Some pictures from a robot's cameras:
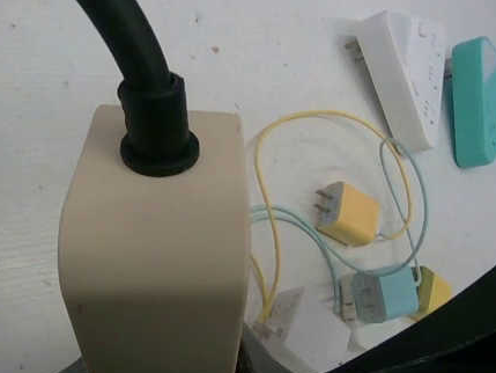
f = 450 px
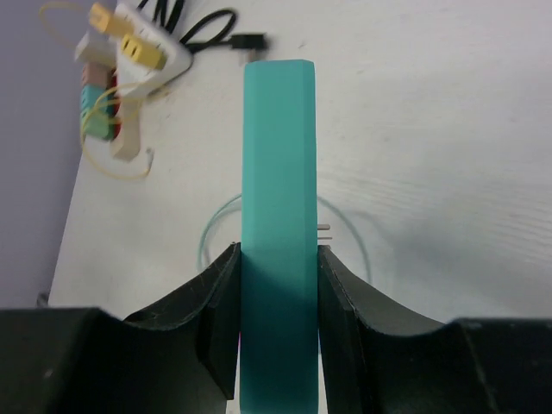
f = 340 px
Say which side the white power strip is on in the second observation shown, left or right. Left.
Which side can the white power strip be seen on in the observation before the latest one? Right.
